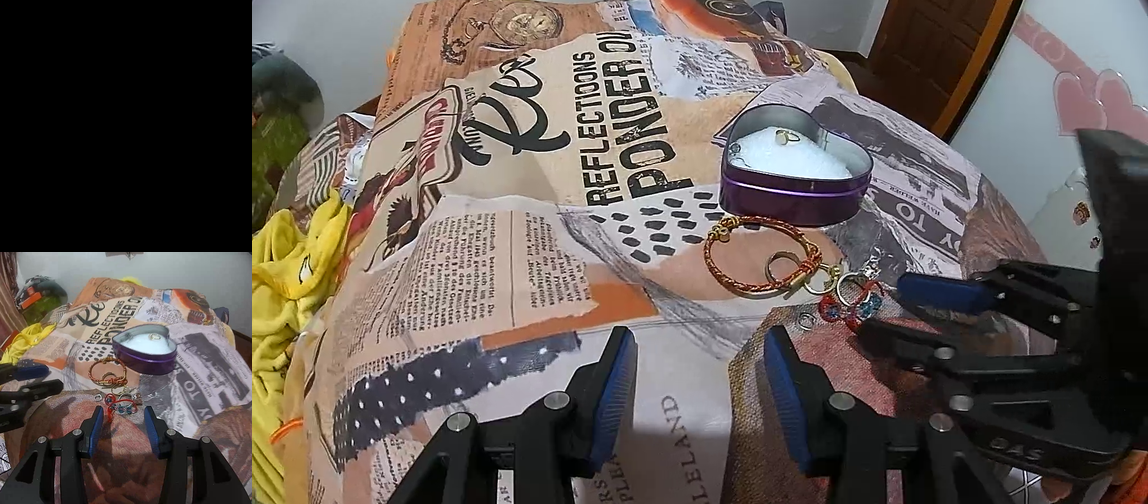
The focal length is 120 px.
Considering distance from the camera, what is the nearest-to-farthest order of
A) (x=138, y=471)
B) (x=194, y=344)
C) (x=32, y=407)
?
(x=138, y=471) < (x=32, y=407) < (x=194, y=344)

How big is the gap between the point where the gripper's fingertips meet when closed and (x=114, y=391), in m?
0.038

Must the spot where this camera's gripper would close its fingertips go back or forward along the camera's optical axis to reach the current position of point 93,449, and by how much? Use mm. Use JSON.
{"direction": "back", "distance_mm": 66}

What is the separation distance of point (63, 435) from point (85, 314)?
0.321 metres

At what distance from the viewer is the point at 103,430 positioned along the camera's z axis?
0.121 m

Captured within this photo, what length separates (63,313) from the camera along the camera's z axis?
32.51 inches

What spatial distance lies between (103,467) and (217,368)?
0.690 ft

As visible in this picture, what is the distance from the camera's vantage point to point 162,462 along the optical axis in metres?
0.092

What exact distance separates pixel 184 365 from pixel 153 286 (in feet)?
4.462

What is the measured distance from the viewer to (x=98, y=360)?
19.5cm

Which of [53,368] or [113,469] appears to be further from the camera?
[53,368]

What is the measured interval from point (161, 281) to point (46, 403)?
58.02 inches

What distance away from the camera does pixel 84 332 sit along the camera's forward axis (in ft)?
0.867

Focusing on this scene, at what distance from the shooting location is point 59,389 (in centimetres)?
12.3

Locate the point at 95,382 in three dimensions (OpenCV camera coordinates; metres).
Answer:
(-0.044, 0.006, 0.171)

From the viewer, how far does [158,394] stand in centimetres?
14.7

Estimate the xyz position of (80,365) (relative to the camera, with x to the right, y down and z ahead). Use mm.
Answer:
(-77, -21, 192)

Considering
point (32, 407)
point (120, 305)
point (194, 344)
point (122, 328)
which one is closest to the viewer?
point (32, 407)

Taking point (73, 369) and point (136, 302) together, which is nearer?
point (73, 369)

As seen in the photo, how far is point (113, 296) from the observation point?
0.472 m

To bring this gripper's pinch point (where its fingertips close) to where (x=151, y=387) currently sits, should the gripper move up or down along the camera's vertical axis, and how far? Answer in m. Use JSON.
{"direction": "up", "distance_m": 0.027}

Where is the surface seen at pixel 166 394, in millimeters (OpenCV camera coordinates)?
(51, 21, 144)

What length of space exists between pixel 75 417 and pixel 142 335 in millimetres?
173

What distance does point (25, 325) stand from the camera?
3.854 feet

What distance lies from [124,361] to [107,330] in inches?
5.22

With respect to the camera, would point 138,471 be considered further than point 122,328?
No

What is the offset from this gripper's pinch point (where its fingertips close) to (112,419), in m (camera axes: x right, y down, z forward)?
(-0.012, 0.009, 0.003)
